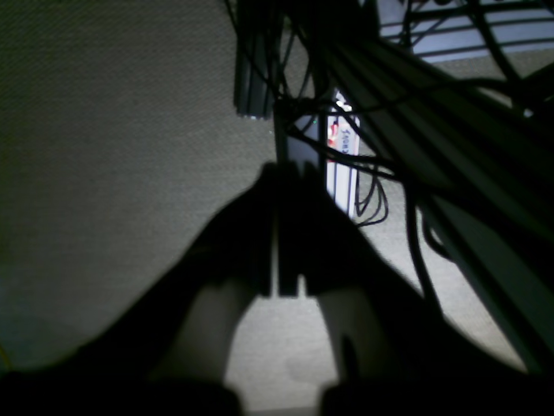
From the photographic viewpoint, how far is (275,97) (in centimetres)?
56.1

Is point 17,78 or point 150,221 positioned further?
point 150,221

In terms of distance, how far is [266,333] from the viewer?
107.5 centimetres

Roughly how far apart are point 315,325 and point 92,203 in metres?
0.76

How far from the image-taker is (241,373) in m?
1.22

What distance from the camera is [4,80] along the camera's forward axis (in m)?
0.57

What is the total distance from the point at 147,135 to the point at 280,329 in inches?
29.45

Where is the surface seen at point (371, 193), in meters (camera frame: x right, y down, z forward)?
(0.225, -0.033, 0.734)

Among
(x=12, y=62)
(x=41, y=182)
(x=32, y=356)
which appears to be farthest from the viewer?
(x=32, y=356)

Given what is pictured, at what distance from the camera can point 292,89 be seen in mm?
565

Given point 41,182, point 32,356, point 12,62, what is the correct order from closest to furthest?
point 12,62, point 41,182, point 32,356

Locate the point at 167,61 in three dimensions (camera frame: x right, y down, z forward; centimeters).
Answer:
(-19.0, -25.3, 55.2)

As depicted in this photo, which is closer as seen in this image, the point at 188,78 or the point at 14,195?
the point at 188,78

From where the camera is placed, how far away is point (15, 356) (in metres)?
1.10

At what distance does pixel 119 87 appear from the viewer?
577 millimetres

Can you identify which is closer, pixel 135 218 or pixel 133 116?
pixel 133 116

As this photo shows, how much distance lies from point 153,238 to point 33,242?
297mm

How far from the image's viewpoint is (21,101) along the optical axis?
59.0 cm

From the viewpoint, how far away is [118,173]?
0.68 m

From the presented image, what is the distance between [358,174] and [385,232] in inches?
9.97

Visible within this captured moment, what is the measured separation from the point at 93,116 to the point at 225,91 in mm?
257

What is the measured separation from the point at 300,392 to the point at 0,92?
1369mm

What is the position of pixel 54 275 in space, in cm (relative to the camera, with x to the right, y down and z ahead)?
(-60.1, 18.2, 86.5)
